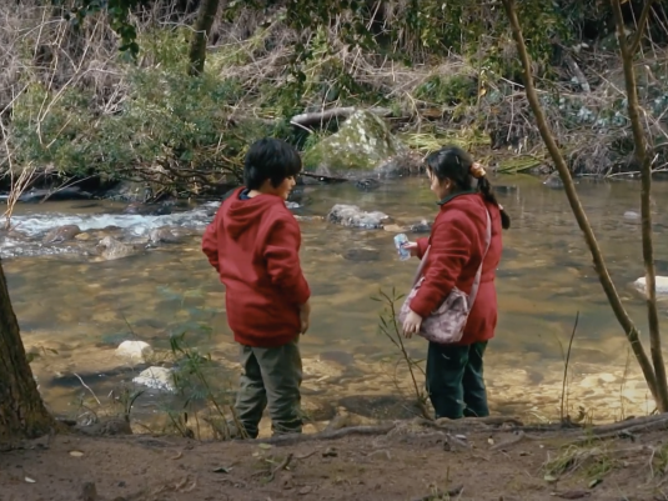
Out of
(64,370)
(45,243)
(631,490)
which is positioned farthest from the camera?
(45,243)

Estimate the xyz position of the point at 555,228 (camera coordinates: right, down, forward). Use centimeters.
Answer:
(249, -25, 1078)

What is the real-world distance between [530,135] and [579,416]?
12.1 m

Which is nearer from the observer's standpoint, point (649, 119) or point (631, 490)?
point (631, 490)

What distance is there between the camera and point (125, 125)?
11.4 meters

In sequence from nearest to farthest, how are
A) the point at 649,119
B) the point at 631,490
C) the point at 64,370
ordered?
the point at 631,490, the point at 64,370, the point at 649,119

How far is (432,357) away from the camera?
411 centimetres

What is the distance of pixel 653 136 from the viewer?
14.2 metres

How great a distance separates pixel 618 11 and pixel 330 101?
12404 mm

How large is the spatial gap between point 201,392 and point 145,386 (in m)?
1.66

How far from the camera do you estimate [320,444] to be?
11.5 ft

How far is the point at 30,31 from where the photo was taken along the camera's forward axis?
15003mm

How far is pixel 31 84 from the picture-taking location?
43.9 ft

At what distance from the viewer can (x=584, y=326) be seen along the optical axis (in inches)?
275

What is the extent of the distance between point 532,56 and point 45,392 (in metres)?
3.37

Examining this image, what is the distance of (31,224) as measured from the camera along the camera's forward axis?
36.8ft

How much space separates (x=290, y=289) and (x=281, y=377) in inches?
16.6

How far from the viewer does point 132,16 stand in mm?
14475

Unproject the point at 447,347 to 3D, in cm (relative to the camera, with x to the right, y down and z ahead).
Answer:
(48, 41, 407)

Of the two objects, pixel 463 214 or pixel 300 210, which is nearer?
pixel 463 214

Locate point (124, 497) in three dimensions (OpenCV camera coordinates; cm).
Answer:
(-63, 74, 289)

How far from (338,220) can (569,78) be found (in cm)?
725
